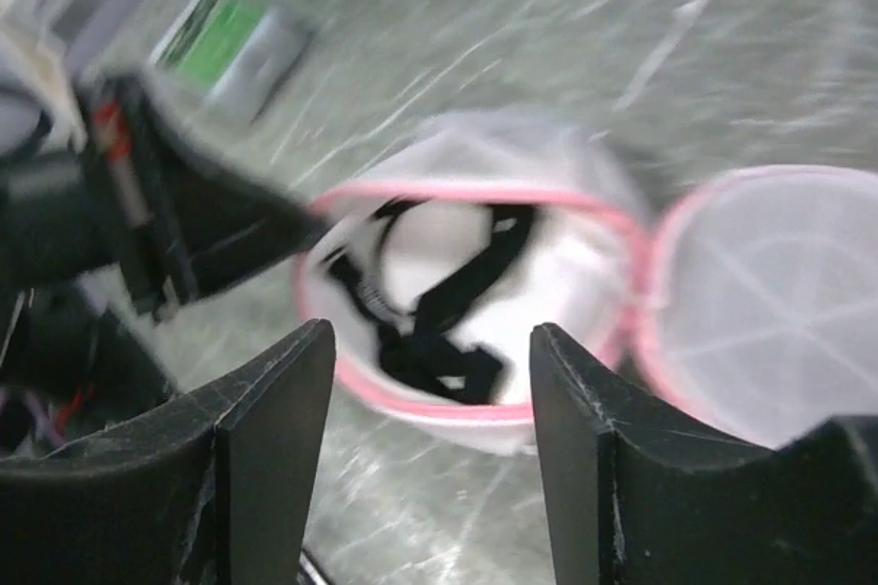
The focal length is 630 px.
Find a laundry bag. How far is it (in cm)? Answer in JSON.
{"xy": [482, 243], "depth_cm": 32.0}
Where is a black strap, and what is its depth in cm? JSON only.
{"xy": [421, 360], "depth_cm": 30.9}
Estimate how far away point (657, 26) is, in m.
0.41
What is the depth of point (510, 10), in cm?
45.8
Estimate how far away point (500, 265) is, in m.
0.32
